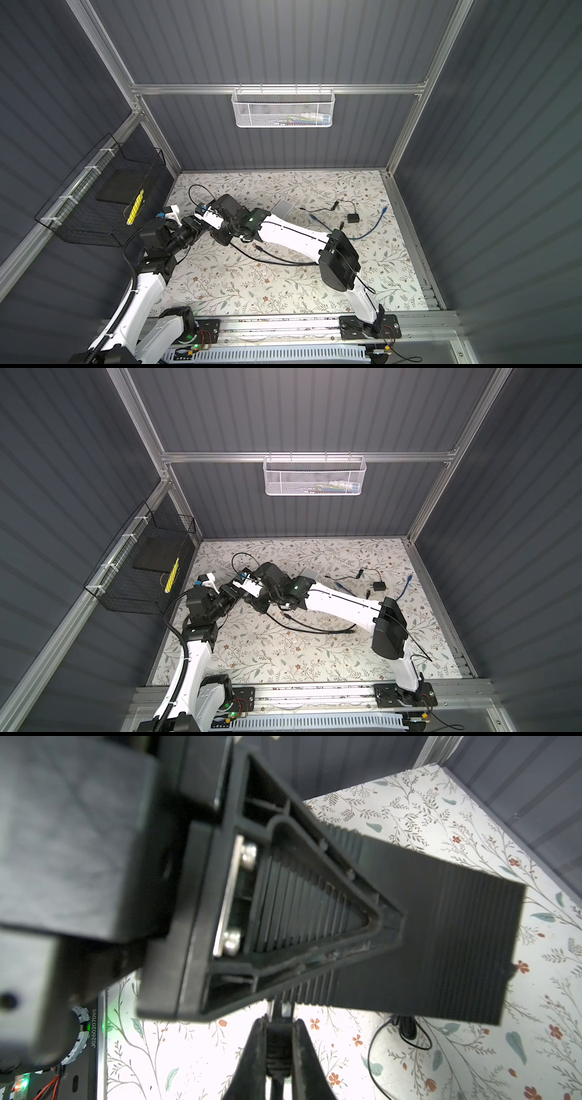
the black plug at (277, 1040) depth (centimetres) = 8.0
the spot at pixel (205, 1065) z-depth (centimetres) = 25.1
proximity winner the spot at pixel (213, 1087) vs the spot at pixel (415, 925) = spot at pixel (415, 925)
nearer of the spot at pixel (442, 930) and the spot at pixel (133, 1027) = spot at pixel (442, 930)
